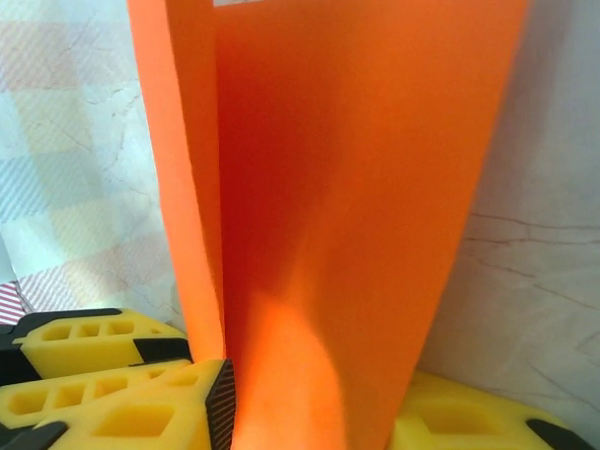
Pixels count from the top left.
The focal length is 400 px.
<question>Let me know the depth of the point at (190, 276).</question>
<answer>around 11.3 centimeters</answer>
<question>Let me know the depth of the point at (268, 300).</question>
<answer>around 10.1 centimeters</answer>
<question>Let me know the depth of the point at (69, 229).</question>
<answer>around 24.7 centimeters</answer>
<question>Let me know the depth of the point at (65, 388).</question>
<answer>around 12.5 centimeters</answer>
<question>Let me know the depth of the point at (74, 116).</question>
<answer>around 17.9 centimeters</answer>
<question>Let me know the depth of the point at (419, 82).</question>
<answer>around 6.2 centimeters</answer>
